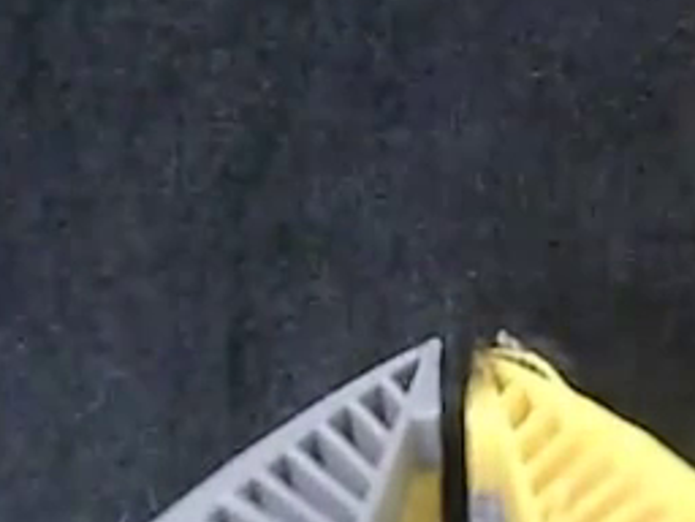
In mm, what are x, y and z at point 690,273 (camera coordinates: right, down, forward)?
(39, 2, 138)

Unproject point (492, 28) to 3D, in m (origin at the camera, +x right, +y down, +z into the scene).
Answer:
(0.017, -0.027, 0.143)

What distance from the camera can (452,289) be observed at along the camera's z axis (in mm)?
143

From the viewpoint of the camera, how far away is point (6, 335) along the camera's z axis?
5.95 inches

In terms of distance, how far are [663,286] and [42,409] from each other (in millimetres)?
73

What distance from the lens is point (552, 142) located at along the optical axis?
0.463 ft

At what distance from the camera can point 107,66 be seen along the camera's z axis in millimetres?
150

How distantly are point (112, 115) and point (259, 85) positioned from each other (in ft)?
0.058

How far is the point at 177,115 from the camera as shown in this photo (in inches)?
5.85

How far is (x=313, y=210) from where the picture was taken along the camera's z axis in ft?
0.478

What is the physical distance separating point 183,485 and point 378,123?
47 millimetres

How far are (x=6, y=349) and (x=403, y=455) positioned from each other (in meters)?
0.059

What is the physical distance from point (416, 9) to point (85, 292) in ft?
0.166

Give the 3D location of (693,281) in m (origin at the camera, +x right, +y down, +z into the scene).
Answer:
(0.039, 0.003, 0.138)

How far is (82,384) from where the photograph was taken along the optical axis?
150mm

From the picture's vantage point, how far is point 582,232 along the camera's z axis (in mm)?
140

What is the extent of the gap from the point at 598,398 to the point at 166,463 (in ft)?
0.163

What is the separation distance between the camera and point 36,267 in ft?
0.495
